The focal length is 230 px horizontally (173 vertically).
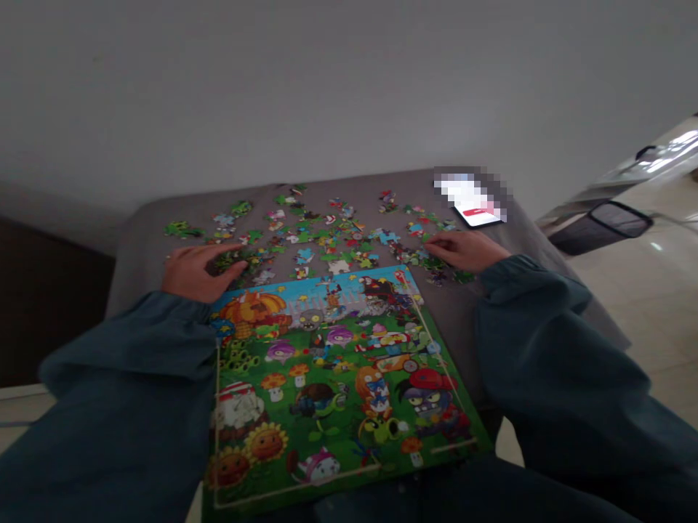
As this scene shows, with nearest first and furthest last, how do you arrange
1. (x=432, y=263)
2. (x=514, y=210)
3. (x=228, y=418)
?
(x=228, y=418) < (x=432, y=263) < (x=514, y=210)

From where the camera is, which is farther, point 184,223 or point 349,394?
point 184,223

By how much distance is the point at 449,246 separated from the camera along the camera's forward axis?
36.7cm

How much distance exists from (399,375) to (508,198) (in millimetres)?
430

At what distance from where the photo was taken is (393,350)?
303mm

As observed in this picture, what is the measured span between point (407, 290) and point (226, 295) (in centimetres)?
26.5

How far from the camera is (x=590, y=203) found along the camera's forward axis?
1.08 metres

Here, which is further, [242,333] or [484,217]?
[484,217]

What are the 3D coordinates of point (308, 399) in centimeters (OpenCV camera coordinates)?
(-4.7, 21.6, 27.2)

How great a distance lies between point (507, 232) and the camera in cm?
40.2

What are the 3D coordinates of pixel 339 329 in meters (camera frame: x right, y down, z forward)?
(-0.012, 0.124, 0.317)

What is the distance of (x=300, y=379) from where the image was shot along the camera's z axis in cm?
28.2

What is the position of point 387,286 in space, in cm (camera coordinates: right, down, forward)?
(5.8, 5.1, 35.3)

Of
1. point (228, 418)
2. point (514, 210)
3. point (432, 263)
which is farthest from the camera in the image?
point (514, 210)

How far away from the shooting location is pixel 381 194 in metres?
0.45

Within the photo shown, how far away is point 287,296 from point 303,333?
73 mm

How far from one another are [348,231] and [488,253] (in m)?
0.22

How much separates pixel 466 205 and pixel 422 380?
386 millimetres

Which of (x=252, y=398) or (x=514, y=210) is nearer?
(x=252, y=398)

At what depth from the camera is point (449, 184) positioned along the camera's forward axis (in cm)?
45.3

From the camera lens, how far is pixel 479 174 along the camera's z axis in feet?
1.70

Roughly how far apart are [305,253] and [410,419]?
0.32 metres

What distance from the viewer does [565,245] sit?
1182 millimetres
